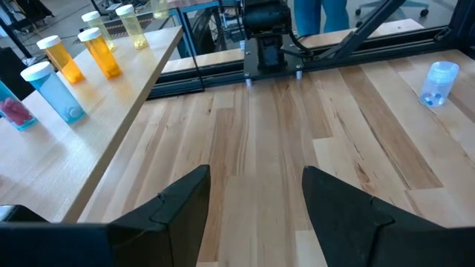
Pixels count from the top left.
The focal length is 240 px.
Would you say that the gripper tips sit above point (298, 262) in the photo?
yes

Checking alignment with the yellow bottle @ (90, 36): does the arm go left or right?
left

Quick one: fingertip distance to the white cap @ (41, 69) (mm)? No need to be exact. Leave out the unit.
245

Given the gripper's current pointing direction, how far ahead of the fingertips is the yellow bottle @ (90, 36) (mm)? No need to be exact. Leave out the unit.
222

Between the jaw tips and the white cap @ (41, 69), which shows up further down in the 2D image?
the jaw tips

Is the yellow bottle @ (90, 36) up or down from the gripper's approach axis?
up

